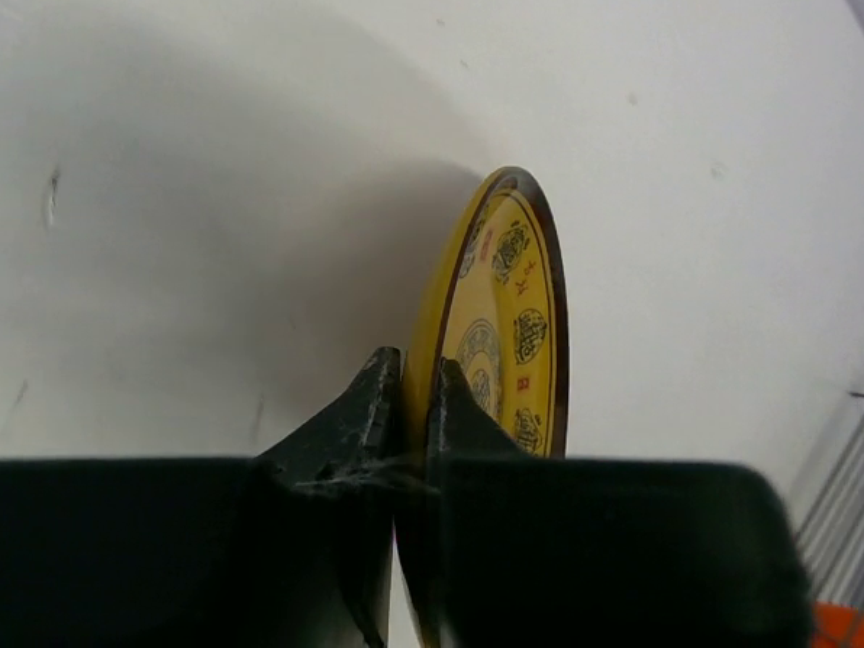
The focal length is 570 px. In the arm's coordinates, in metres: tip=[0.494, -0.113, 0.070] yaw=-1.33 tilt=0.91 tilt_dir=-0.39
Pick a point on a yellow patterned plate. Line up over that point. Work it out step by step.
Yellow patterned plate: pixel (493, 306)
Going straight down, the gripper lands at: (331, 331)
Offset right in the image: about 0.055 m
Offset up in the image: about 0.006 m
Image right, in the arm's axes = (cos(yaw), sin(yaw)) = (cos(-1.33), sin(-1.33)) = (0.238, -0.971)
Image up, in the arm's axes = (-sin(yaw), cos(yaw)) = (0.971, 0.238)
Move = offset right * image right + offset up * image up = 0.055 * (0.238, -0.971) + 0.006 * (0.971, 0.238) = (0.019, -0.052) m
Goal = tip + move = (0.494, -0.113) + (0.019, -0.052) = (0.513, -0.165) m
Distance to move = sqrt(0.019^2 + (-0.052)^2) = 0.055 m
Lined up already (within 0.02 m)? 0.055 >= 0.02, so no
